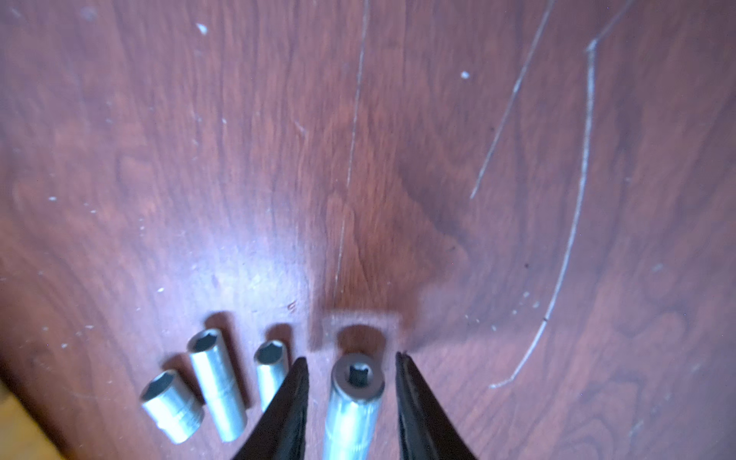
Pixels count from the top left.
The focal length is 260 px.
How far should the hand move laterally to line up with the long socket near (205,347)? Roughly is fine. Left: 0.05 m.
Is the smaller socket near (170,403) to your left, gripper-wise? Yes.
